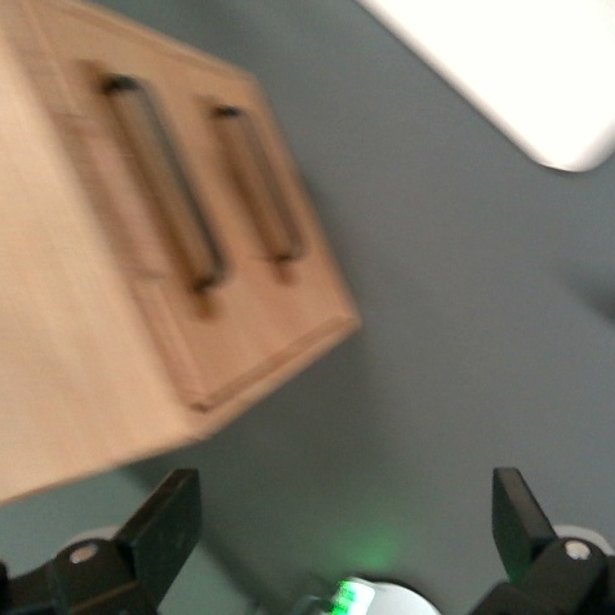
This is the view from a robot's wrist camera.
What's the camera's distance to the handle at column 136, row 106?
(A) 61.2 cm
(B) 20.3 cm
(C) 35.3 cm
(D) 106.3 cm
(C)
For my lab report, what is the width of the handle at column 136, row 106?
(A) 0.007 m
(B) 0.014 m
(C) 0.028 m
(C)
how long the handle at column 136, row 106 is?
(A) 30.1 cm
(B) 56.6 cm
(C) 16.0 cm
(C)
